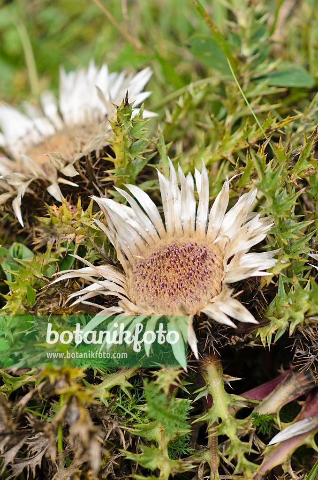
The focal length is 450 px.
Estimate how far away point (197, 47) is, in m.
0.23
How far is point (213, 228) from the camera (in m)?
0.18
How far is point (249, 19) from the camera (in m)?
0.23
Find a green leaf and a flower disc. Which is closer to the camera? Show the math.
Green leaf: at (291, 77), depth: about 22.5 cm
Flower disc: at (177, 275), depth: about 17.5 cm
Comparison: 17.5 < 22.5
Closer to the camera: flower disc
